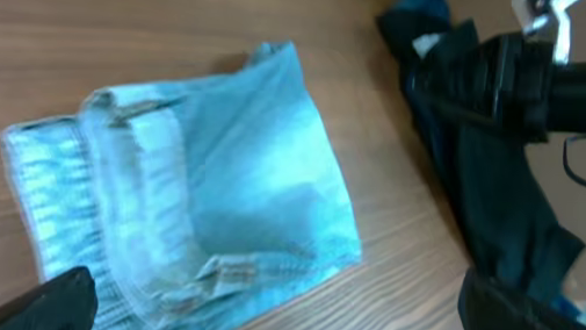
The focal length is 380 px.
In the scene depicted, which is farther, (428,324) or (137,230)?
(428,324)

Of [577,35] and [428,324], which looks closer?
[428,324]

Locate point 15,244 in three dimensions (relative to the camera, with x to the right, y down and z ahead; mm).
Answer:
(-191, 55, 252)

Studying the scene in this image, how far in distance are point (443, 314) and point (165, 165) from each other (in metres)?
0.441

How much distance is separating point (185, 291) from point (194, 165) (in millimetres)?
95

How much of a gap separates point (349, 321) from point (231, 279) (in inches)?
6.92

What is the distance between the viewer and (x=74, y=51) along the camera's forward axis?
0.311 m

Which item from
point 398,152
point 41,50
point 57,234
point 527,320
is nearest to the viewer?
point 527,320

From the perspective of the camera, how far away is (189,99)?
0.925 feet

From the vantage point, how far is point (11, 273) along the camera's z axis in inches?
9.70

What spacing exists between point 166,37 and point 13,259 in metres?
0.236

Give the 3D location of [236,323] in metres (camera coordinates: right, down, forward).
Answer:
(-0.049, 0.135, 0.324)

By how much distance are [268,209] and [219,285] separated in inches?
3.31

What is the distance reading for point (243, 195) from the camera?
0.340 metres

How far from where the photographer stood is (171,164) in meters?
0.275

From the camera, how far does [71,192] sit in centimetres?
24.3

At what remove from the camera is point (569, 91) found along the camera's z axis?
0.297 meters

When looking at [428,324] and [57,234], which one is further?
[428,324]

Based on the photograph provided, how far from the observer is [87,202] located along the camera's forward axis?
24.9 centimetres

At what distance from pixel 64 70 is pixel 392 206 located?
41.5cm

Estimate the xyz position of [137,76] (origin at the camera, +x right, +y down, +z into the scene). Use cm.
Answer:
(-14.4, -8.2, 34.1)

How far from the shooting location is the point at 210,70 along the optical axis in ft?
1.291

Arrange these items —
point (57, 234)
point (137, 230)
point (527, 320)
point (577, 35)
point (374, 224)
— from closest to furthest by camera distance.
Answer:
point (527, 320) < point (57, 234) < point (137, 230) < point (374, 224) < point (577, 35)
